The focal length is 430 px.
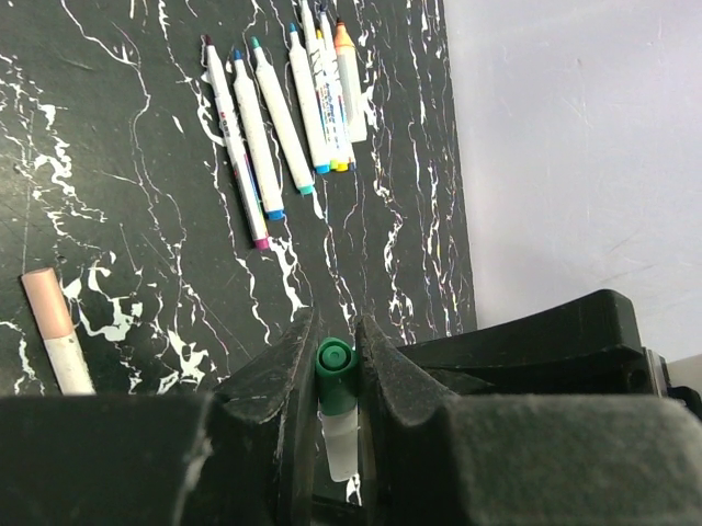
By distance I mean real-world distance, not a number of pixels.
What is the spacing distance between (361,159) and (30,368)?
30.5 centimetres

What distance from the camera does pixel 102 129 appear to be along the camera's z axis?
0.211 meters

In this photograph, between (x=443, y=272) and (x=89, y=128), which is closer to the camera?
(x=89, y=128)

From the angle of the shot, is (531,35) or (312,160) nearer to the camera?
(312,160)

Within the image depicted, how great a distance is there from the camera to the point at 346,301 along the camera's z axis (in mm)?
389

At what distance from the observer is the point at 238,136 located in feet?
0.892

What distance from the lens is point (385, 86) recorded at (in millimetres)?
442

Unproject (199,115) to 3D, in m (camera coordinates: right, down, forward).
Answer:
(-0.087, -0.091, 0.258)

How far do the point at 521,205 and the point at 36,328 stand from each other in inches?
23.85

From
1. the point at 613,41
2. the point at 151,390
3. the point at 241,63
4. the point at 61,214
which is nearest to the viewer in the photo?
the point at 61,214

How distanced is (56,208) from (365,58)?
1.038 ft

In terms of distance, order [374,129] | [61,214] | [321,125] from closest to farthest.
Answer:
1. [61,214]
2. [321,125]
3. [374,129]

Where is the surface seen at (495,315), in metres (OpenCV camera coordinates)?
(0.251, 0.081, 0.709)

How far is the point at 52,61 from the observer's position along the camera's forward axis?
193 millimetres

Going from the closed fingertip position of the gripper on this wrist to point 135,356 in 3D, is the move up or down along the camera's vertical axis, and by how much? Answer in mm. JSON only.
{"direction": "down", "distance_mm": 29}

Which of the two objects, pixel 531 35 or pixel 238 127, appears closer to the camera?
pixel 238 127

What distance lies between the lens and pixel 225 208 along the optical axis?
276 mm

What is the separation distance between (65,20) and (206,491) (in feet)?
0.785

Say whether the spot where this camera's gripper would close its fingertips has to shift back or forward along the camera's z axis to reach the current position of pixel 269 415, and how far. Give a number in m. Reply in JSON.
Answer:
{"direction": "back", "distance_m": 0.088}

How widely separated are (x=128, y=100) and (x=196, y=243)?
8.5 centimetres

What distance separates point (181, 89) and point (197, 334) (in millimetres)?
145

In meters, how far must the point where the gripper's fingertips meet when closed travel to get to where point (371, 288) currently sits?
0.276

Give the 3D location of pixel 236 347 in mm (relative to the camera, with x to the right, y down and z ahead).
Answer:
(-71, 54, 284)

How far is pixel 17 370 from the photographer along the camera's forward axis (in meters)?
0.183

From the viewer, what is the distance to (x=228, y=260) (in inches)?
10.93

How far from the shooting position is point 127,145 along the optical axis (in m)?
0.222

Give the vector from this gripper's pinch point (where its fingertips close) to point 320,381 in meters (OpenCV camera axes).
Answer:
(-0.004, 0.013, -0.030)
